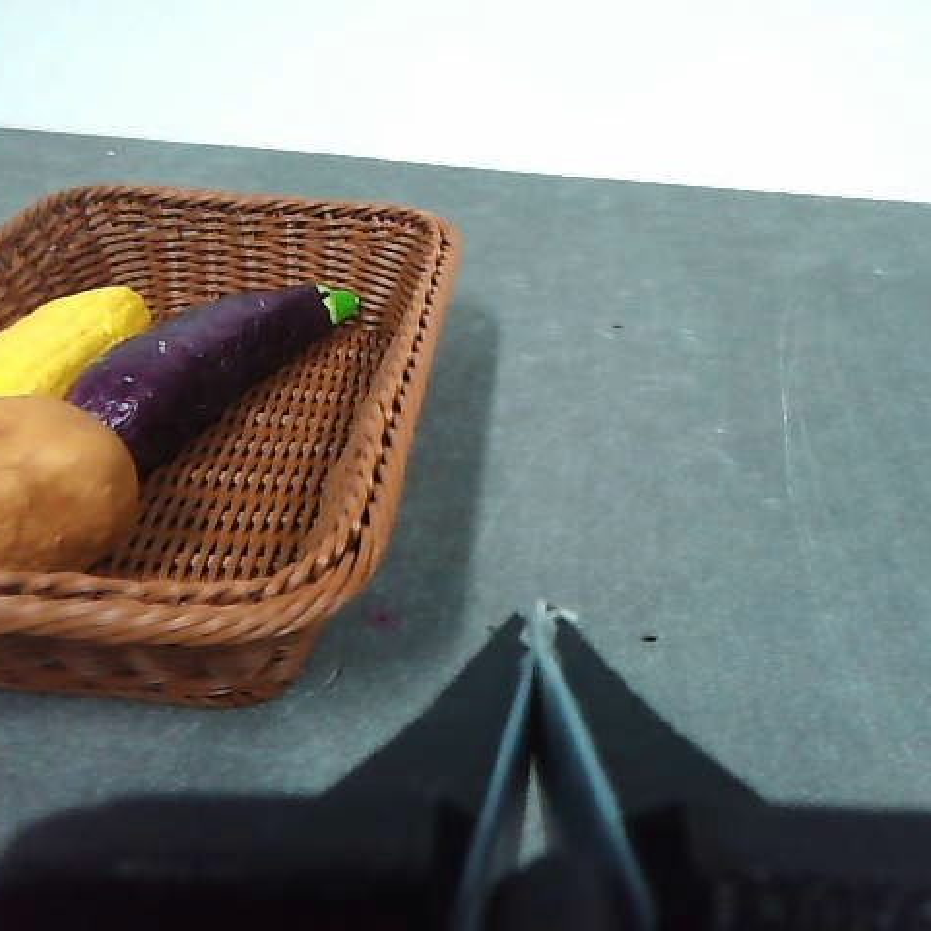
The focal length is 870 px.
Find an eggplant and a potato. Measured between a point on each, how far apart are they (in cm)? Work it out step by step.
Eggplant: pixel (194, 367), depth ≈ 32.4 cm
Potato: pixel (8, 483), depth ≈ 23.9 cm
Difference across the image ≈ 4.4 cm
Depth difference = 32.4 − 23.9 = 8.5 cm
Total distance = √(difference across the image² + depth difference²) = √(4.4² + 8.5²) = 9.6 cm
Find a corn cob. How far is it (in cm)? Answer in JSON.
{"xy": [37, 342], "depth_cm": 31.9}
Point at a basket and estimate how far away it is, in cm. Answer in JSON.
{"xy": [346, 536], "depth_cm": 22.8}
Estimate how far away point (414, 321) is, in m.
0.337
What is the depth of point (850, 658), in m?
0.297
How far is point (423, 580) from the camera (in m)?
0.310
